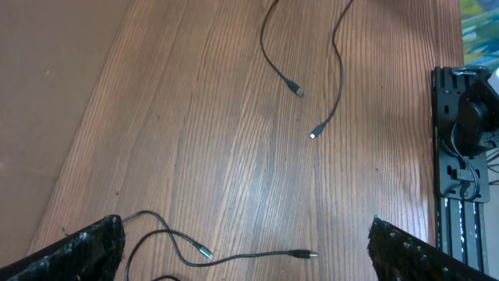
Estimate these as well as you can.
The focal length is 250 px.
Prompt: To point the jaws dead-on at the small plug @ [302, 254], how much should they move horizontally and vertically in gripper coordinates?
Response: It's 0.089 m right and 0.293 m down.

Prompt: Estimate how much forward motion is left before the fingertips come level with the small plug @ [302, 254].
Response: 0.233 m from the fingertips.

